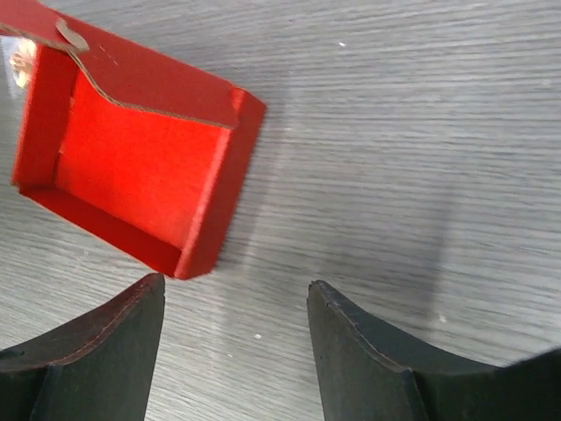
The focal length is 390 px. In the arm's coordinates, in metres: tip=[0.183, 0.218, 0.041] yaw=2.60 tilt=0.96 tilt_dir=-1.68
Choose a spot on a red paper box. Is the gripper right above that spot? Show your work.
Red paper box: pixel (136, 142)
Spot straight below the gripper: (268, 279)
Offset right in the image ≈ -0.074 m
Offset up in the image ≈ 0.066 m
Image right, in the arm's axes = (cos(yaw), sin(yaw)) = (cos(2.60), sin(2.60)) = (-0.857, 0.516)
Image up, in the arm's axes = (-sin(yaw), cos(yaw)) = (-0.516, -0.857)
Move = offset right · image right + offset up · image up = -0.074 · (-0.857, 0.516) + 0.066 · (-0.516, -0.857) = (0.029, -0.095) m
Goal = tip + move = (0.183, 0.218) + (0.029, -0.095) = (0.212, 0.123) m
Length of the move = √(0.029² + (-0.095)²) = 0.099 m
Lined up (within 0.02 m)? 0.099 ≥ 0.02, so no
